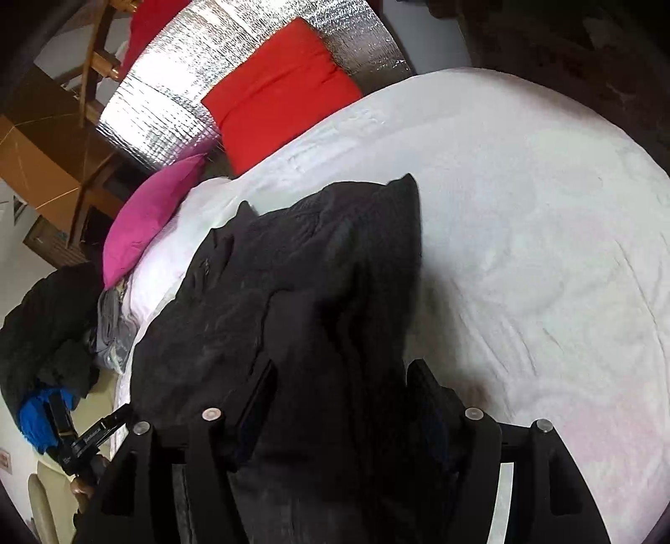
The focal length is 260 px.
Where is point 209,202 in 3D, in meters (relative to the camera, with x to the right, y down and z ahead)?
(-0.299, -0.210, 0.517)

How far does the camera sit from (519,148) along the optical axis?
0.164 meters

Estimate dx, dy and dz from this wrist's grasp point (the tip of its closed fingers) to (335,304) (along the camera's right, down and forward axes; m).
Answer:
(-0.003, -0.030, 0.017)

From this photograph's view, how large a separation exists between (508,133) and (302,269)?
24.4 cm

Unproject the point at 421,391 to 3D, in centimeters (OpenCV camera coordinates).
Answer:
(3.3, 4.0, 9.5)

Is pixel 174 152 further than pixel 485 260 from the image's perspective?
Yes

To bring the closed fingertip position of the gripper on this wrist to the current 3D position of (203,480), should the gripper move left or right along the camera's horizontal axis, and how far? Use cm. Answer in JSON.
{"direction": "left", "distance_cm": 3.5}

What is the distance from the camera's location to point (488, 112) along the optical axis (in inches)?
8.09

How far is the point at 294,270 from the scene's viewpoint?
7.46 inches

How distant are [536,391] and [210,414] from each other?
0.489ft

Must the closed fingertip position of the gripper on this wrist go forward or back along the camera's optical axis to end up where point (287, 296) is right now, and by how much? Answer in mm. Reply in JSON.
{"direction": "forward", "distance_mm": 50}

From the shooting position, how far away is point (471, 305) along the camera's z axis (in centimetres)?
14.4

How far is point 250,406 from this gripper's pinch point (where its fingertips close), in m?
0.057

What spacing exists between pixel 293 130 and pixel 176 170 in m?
0.362

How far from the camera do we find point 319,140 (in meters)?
0.376

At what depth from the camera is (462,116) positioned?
0.224m

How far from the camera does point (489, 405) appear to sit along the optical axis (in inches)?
4.38

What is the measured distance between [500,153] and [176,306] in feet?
1.521

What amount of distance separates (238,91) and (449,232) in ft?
2.369

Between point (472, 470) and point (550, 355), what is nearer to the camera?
point (472, 470)

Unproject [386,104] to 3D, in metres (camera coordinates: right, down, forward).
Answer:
(0.081, -0.314, 0.340)

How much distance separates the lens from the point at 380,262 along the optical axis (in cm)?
15.2

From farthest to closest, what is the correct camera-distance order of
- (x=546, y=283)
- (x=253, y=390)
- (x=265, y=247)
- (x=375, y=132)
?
(x=375, y=132), (x=265, y=247), (x=546, y=283), (x=253, y=390)

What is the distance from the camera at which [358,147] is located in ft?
0.973

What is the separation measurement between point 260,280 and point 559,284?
22.8cm

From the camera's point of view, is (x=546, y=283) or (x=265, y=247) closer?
(x=546, y=283)

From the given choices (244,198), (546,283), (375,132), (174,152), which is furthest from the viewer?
(174,152)
